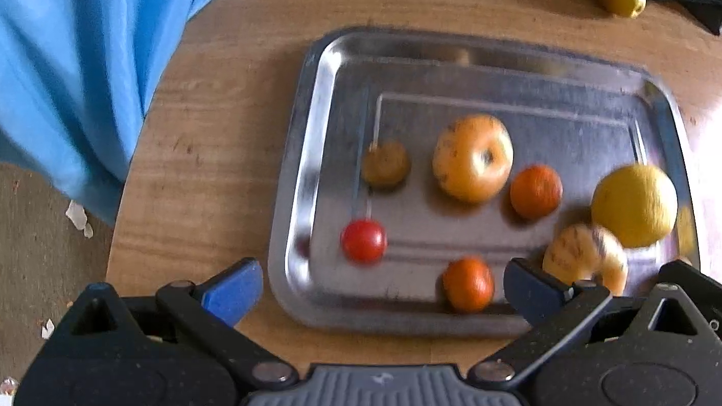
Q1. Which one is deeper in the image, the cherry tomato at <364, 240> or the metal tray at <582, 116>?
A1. The metal tray is more distant.

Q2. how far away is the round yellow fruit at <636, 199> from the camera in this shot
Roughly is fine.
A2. Roughly 18 cm from the viewpoint.

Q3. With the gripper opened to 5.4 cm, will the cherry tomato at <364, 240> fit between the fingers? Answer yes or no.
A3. Yes.

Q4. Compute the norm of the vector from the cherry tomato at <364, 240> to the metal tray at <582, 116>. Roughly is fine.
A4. 19 cm or so.

